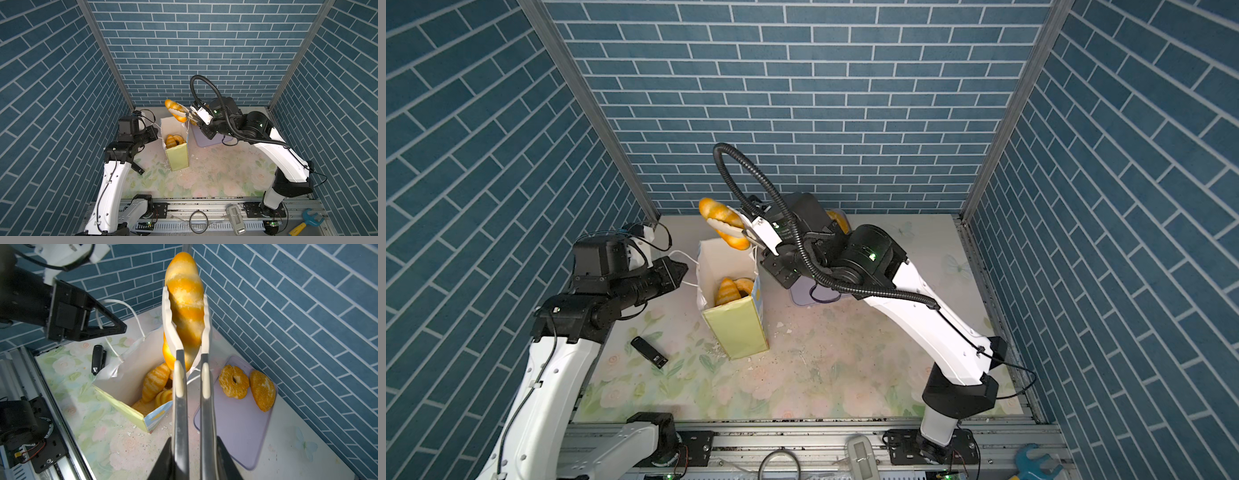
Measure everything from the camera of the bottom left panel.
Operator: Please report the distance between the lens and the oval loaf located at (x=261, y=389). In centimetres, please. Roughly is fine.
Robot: Close to 55 centimetres.
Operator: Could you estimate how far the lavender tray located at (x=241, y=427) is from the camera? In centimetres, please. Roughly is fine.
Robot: About 53 centimetres from the camera.
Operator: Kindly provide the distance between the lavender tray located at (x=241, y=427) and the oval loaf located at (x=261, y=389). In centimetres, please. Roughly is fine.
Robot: My estimate is 17 centimetres.
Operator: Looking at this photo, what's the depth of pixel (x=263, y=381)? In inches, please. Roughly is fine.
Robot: Maybe 22 inches.
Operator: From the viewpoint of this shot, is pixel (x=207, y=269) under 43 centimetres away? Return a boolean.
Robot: False
